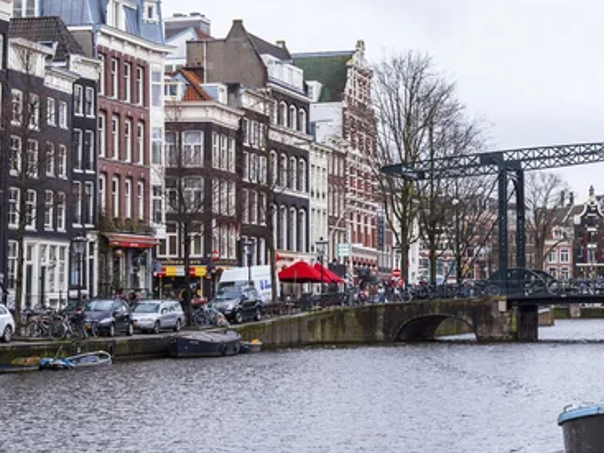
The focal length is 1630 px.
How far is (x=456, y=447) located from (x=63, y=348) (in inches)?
1027

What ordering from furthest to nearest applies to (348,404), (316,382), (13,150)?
(13,150) → (316,382) → (348,404)

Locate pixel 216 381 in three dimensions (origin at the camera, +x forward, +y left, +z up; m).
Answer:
(47.71, 2.51, -4.54)

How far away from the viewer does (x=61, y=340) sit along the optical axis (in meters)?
54.6

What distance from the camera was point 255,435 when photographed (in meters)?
31.3

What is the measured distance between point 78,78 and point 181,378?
33615mm

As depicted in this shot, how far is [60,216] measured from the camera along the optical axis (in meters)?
77.3

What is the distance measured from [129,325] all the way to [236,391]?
19.8 m

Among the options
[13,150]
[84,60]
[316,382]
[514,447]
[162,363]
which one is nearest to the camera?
[514,447]

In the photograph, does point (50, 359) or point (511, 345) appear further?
point (511, 345)

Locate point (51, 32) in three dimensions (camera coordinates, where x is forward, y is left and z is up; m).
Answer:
(79.86, 12.21, 9.48)

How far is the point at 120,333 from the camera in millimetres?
62198

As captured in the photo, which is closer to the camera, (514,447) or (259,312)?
(514,447)

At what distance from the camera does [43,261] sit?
75.4 m

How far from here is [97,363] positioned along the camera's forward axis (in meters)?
53.1

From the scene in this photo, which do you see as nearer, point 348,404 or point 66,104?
point 348,404

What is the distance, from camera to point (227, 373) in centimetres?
5192

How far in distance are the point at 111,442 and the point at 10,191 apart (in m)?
43.6

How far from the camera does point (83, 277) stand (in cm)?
8008

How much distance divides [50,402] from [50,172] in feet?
123

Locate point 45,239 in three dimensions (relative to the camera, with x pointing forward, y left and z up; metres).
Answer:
(75.20, 11.84, -0.61)

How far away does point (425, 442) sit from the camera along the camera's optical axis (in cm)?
3011

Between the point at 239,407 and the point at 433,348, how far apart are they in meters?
37.4
